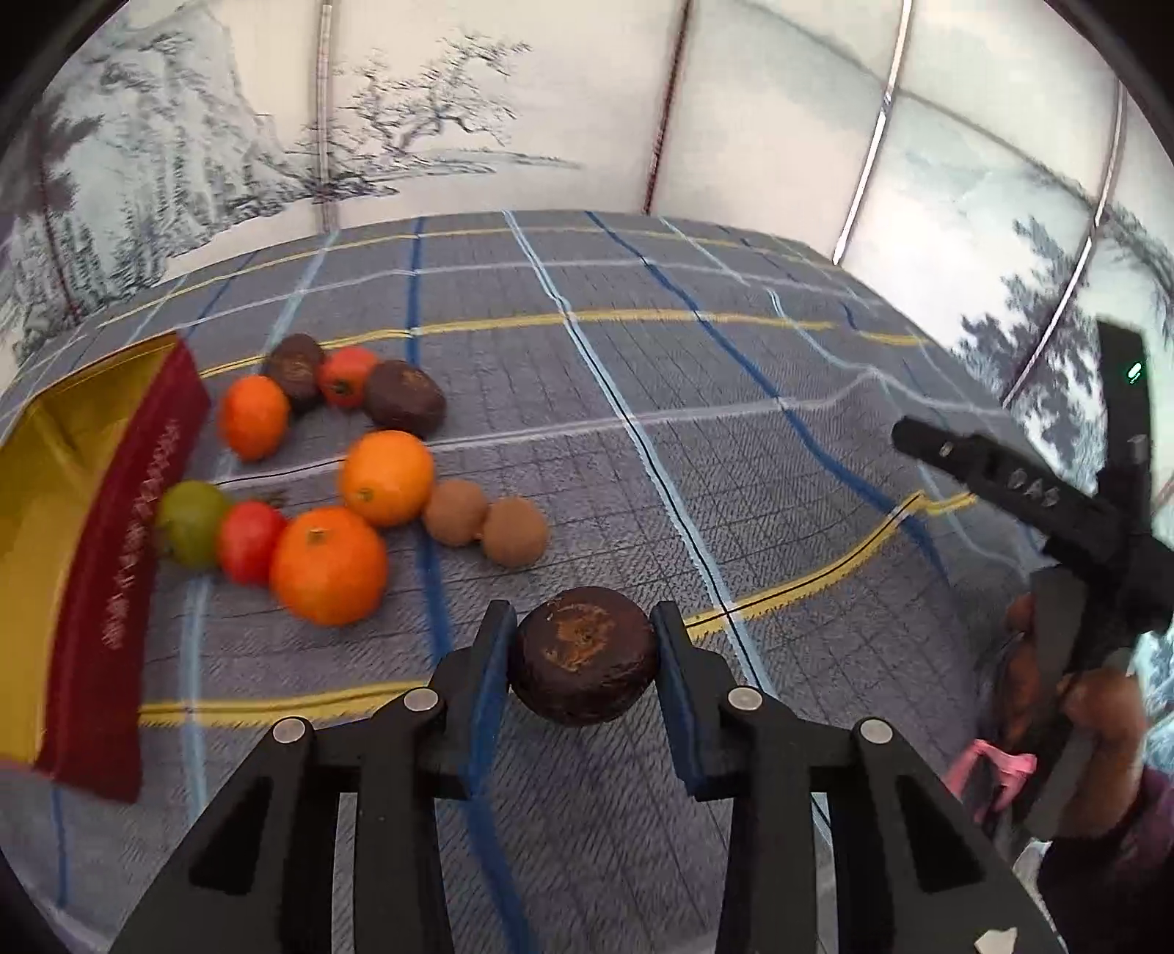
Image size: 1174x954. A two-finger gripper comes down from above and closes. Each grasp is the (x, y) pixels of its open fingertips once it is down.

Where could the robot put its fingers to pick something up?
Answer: [[277, 625], [438, 467]]

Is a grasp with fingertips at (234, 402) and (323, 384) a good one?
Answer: No

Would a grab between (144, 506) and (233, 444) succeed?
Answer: No

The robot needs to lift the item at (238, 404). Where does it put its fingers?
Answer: [[213, 465], [311, 407]]

